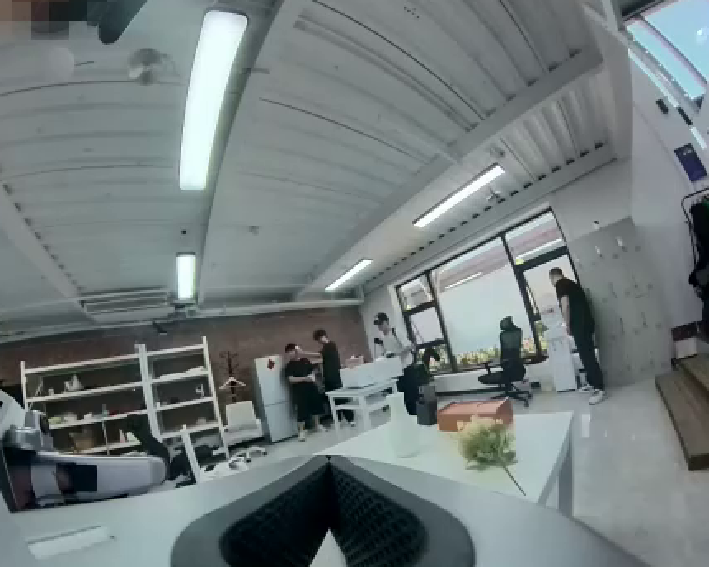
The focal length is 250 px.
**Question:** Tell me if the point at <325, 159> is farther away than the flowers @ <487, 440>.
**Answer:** yep

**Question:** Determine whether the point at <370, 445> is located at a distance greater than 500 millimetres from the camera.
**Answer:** yep

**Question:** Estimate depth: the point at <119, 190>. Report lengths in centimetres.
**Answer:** 157.9 centimetres

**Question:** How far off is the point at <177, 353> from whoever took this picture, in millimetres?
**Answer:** 3351 millimetres

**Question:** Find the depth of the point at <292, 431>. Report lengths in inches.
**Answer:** 140.9 inches

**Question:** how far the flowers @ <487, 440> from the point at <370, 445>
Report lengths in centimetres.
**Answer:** 50.0 centimetres

